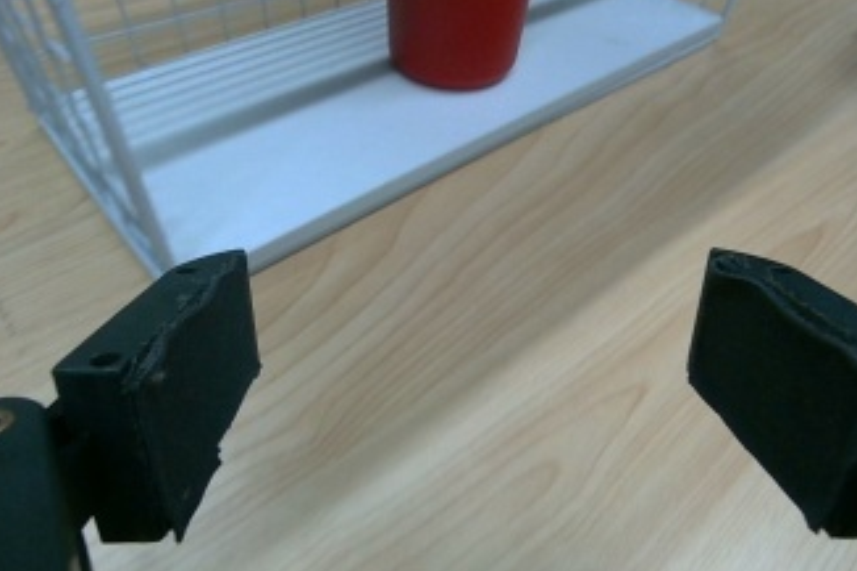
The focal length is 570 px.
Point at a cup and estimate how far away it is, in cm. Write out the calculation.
Pixel: (458, 27)
Edge pixels: (390, 36), (519, 36)
Span in pixels = 519 - 390 = 129 px
Actual span ≈ 7.0 cm
Distance = focal length * actual span / span in pixels = 570 * 7.0 / 129 = 30.9 cm
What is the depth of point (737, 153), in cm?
32.6
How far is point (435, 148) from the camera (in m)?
0.286
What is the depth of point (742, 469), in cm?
20.1
